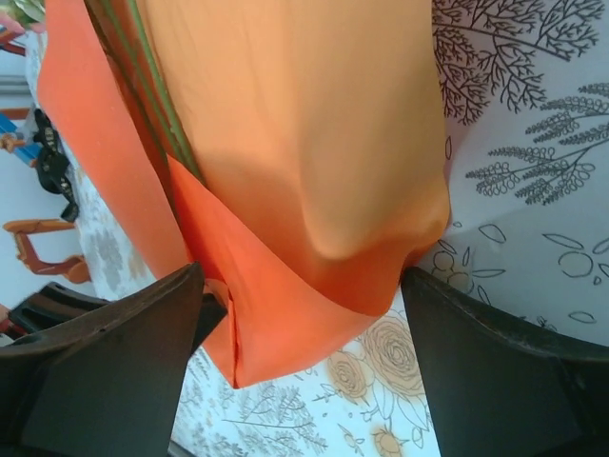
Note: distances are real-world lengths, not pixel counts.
So how far is the point at (378, 407) from the point at (468, 108)? Answer: About 14.4 cm
the depth at the point at (553, 119)? Answer: About 10.1 cm
Between the point at (480, 109) and the point at (457, 215), how far is it? Answer: About 3.5 cm
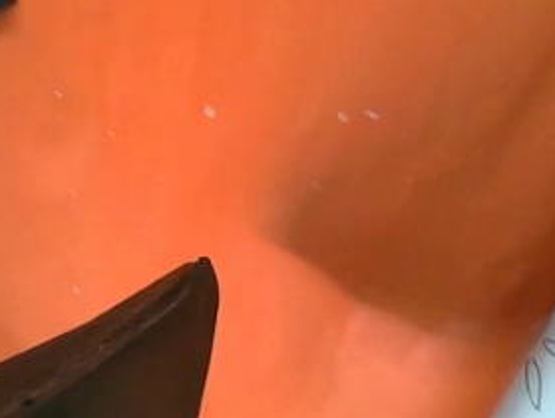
So how far is the point at (315, 381) from the point at (299, 124)? Answer: About 5.8 cm
the depth at the point at (299, 124)? Answer: About 16.8 cm
Between the point at (327, 136) and the point at (120, 347), how far is it? Answer: About 7.2 cm
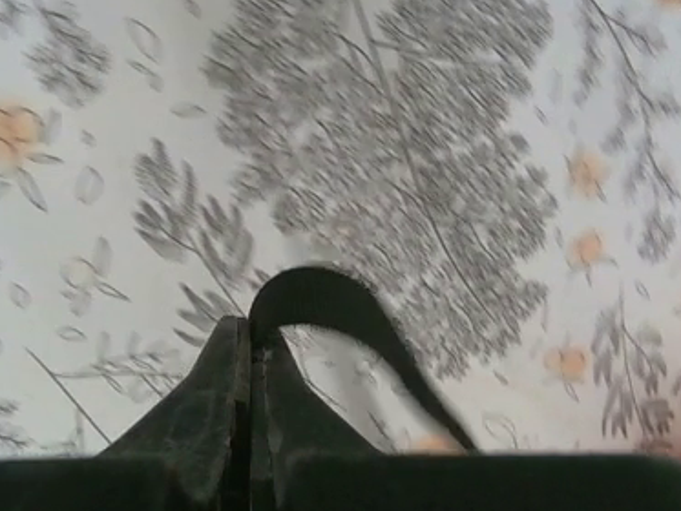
So how far is the point at (249, 198) from the point at (415, 331)? Answer: About 7.9 cm
the depth at the point at (338, 276)? Answer: About 22.0 cm
Between the point at (676, 194) and the point at (61, 163), how far is it? Answer: About 21.8 cm
